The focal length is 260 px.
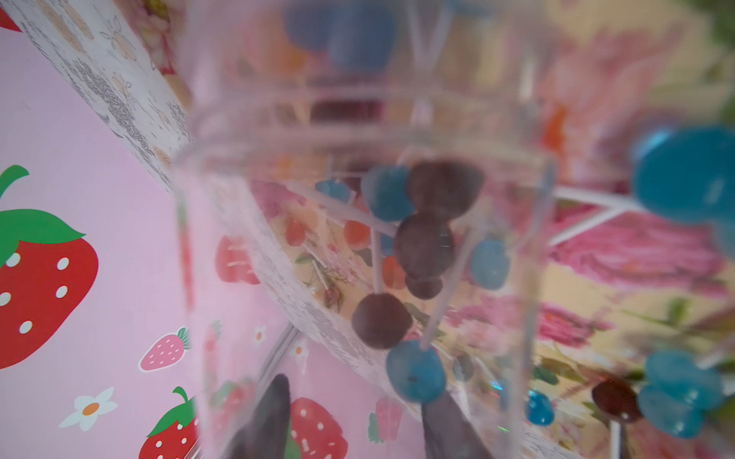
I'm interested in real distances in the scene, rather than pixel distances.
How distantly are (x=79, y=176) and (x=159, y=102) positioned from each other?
0.780ft

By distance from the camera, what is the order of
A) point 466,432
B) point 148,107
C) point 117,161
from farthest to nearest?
point 117,161, point 148,107, point 466,432

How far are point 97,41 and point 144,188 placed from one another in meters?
0.24

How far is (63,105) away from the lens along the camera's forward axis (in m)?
0.27

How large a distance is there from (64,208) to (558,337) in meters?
0.46

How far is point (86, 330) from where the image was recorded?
0.34 metres

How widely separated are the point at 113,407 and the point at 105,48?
1.579ft

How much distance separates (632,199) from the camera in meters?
0.05

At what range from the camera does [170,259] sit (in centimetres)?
39.8

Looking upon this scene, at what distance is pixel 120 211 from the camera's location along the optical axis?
1.094 feet

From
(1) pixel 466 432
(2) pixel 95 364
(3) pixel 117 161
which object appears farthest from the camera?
(2) pixel 95 364

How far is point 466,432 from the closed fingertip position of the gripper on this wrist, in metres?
0.04

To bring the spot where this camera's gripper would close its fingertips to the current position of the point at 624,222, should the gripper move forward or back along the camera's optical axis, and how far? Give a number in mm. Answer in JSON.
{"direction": "back", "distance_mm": 37}

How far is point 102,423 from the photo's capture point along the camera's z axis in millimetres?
388

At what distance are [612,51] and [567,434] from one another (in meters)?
0.20

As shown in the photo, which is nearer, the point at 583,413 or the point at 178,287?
the point at 583,413

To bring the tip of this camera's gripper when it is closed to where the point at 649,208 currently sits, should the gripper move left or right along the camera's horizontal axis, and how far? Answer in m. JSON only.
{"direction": "right", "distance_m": 0.060}

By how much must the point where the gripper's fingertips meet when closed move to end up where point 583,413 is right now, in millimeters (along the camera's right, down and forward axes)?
(114, 32, 33)

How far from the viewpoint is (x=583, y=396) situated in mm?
117

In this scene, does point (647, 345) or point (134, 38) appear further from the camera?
point (134, 38)

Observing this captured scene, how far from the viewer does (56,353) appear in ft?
1.08

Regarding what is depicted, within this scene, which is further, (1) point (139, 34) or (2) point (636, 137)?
(1) point (139, 34)

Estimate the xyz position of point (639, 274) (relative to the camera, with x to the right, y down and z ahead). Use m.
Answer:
(0.072, 0.009, 0.065)

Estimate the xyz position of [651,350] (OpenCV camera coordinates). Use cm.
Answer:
(9.2, 3.3, 8.0)

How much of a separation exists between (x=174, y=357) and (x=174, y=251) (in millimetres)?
184

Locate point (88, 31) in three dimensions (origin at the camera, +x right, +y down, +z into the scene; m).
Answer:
(-0.156, -0.113, 0.148)

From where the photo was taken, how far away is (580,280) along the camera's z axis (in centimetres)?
7.6
